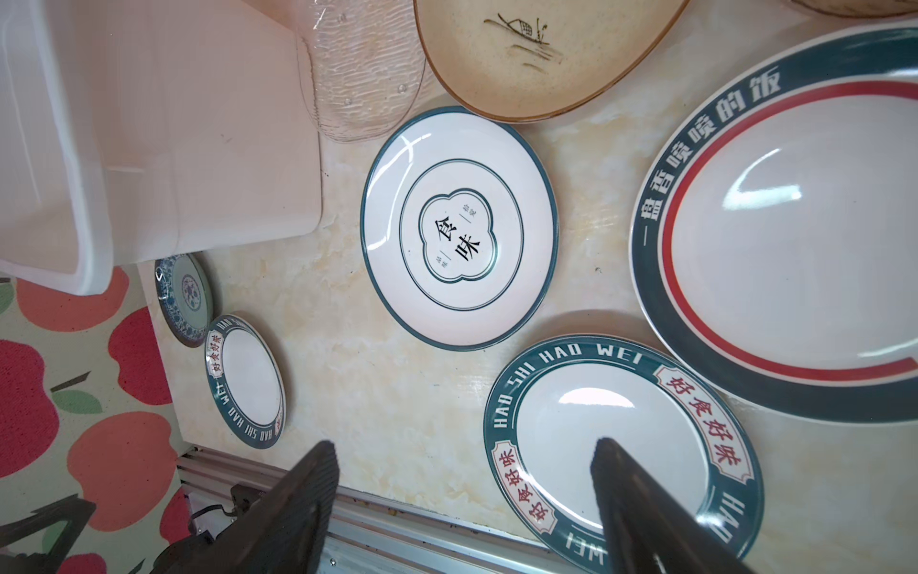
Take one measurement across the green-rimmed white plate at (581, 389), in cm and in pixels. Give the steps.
Physical size ≈ 17.9 cm
Opposite edges: (490, 466), (745, 434)
Size in the image = sqrt((745 - 490)^2 + (466 - 434)^2) = 257 px
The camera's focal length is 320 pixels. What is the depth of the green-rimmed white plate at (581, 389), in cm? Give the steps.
Distance from the camera = focal length * physical size / size in the image = 320 * 17.9 / 257 = 22.3 cm
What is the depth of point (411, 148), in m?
0.267
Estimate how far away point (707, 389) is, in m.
0.196
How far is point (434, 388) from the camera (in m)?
0.313
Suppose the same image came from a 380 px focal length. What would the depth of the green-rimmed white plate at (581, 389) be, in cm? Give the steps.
Distance from the camera = focal length * physical size / size in the image = 380 * 17.9 / 257 = 26.5 cm
